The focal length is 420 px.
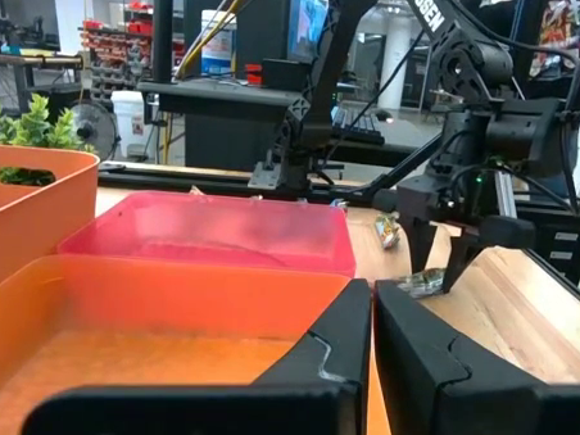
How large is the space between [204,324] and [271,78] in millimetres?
930

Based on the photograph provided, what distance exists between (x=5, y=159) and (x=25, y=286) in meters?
0.201

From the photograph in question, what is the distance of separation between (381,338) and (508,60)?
0.413 m

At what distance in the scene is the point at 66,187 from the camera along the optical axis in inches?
14.75

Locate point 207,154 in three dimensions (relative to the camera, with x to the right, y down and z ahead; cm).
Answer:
(-46.7, -36.1, 245.9)

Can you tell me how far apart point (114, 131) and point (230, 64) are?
6.983 ft

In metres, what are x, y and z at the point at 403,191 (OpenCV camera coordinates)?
(0.122, -0.027, 0.434)

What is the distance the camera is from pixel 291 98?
40.60 inches

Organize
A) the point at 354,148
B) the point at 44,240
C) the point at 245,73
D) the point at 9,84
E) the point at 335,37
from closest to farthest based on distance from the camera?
the point at 44,240 → the point at 335,37 → the point at 354,148 → the point at 245,73 → the point at 9,84

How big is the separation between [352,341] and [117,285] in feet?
1.085

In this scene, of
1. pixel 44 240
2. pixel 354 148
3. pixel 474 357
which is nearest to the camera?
pixel 474 357

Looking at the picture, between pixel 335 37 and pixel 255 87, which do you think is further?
pixel 255 87

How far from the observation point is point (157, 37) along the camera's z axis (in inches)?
41.85

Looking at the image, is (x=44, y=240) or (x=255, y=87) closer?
(x=44, y=240)

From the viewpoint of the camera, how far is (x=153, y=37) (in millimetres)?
1067

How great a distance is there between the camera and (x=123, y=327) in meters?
0.376

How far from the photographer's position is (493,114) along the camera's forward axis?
1.291 feet

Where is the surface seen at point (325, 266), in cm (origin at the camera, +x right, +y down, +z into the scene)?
(4.4, 6.0, 50.5)

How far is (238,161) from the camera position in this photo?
2.429 metres

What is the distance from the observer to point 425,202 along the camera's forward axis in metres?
0.409

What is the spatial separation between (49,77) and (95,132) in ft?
2.965

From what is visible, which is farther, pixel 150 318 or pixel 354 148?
pixel 354 148

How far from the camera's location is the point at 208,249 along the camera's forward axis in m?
0.537
